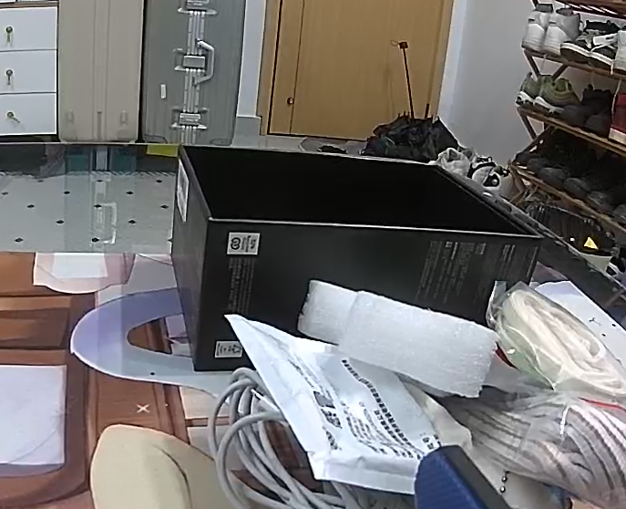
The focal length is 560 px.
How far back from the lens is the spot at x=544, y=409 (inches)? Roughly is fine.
roughly 6 inches

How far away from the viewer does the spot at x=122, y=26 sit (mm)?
roughly 1736 millimeters

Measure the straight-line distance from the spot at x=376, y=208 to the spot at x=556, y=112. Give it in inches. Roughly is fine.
roughly 65 inches

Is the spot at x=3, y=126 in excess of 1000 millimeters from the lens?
yes

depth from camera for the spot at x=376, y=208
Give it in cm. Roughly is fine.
roughly 37 centimeters

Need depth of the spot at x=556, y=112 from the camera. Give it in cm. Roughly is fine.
roughly 173 centimeters

